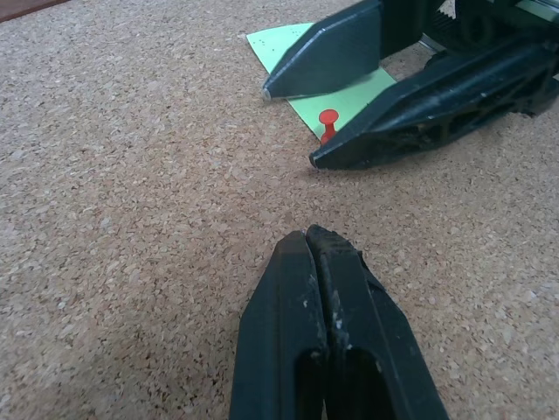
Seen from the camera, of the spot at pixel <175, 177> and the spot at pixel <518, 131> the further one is the spot at pixel <518, 131>.
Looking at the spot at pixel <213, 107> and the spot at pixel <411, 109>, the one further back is the spot at pixel <213, 107>.
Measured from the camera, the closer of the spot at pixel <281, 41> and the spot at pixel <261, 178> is the spot at pixel <261, 178>.
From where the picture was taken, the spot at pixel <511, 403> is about 86 mm away.
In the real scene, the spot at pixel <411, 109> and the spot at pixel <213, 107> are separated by 74 mm, point to point.
